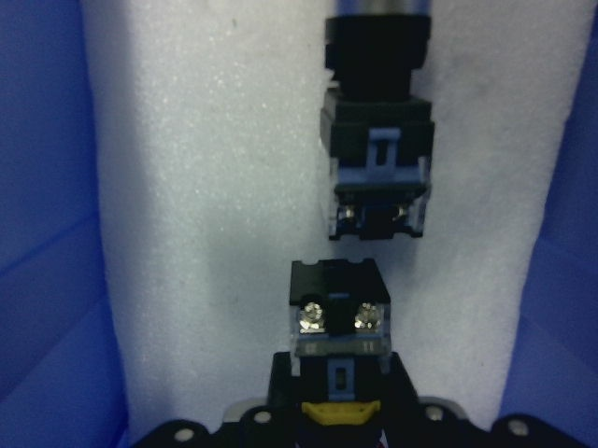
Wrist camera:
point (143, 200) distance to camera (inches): 6.1
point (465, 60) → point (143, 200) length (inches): 4.9
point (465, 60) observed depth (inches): 5.9
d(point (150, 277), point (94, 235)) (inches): 1.0
